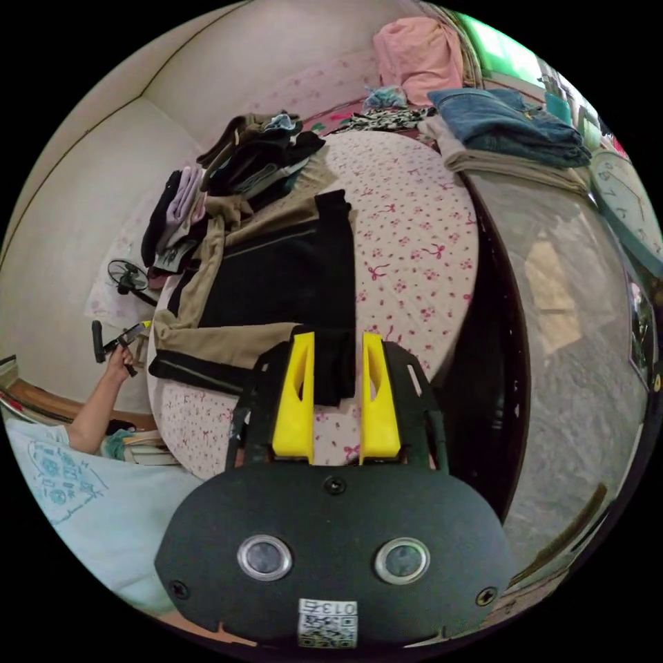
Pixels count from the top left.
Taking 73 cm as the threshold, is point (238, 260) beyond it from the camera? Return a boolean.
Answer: false
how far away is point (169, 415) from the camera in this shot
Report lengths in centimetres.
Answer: 42.3 cm
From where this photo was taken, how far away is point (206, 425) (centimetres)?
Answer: 33.5 cm
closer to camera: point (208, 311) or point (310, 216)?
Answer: point (310, 216)
